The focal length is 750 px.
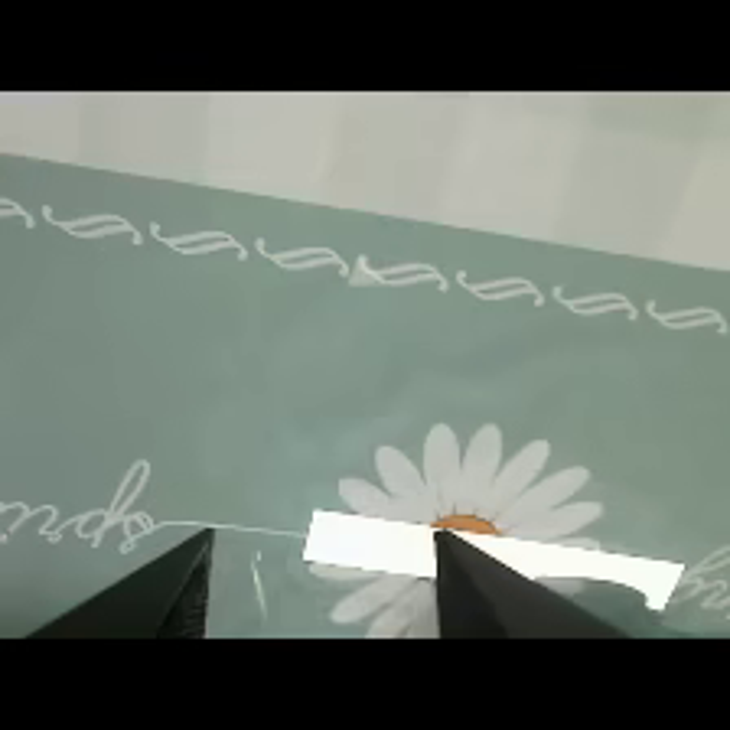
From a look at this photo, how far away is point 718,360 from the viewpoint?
28.1 cm

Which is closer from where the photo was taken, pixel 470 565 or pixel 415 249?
pixel 470 565

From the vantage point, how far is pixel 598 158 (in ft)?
0.810

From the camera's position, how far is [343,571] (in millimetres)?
315

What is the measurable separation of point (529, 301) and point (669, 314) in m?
0.052

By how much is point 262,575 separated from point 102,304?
0.129 metres

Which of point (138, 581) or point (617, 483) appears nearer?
point (138, 581)

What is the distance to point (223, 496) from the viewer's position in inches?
11.67

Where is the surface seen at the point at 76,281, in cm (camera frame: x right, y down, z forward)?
(-8.3, -4.3, 25.8)

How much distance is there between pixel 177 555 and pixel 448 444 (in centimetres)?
14.7

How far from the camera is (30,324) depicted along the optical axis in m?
0.263

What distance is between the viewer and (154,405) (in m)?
0.278

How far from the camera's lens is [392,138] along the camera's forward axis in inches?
9.52

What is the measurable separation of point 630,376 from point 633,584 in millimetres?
99

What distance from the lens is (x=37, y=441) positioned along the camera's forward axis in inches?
11.10

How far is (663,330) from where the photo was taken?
0.275m

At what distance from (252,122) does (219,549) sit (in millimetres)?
165

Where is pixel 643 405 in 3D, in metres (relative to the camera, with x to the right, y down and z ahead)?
(0.126, 0.000, 0.288)

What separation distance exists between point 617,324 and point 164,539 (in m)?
0.193

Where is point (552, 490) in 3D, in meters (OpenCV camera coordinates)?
(0.095, 0.034, 0.302)

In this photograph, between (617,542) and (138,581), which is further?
(617,542)
